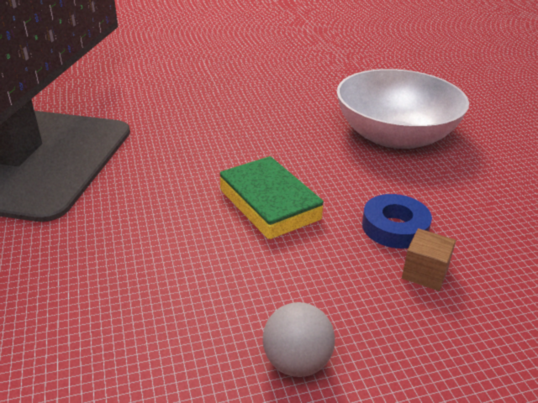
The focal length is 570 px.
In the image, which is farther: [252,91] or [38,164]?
[252,91]

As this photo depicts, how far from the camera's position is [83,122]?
2.510 feet

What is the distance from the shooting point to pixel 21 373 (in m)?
0.45

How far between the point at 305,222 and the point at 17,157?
1.137ft

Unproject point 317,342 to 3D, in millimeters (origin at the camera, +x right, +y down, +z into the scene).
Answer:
(36, 105, 424)

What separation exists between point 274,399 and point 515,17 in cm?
105.9

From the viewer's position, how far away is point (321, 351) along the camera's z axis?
0.43m

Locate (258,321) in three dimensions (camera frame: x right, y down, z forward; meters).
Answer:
(-0.009, 0.105, 0.501)

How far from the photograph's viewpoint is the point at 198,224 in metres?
0.61

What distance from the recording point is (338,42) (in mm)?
1055

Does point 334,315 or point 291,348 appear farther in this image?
point 334,315

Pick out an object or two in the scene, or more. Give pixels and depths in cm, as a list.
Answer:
- sponge [271,196]: 60.9 cm

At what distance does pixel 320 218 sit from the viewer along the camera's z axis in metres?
0.62

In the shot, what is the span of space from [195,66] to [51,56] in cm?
29.5

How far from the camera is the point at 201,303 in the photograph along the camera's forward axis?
51.7cm

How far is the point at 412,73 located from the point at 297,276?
402mm

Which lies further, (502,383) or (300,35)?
(300,35)

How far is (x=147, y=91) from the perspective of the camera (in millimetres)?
869
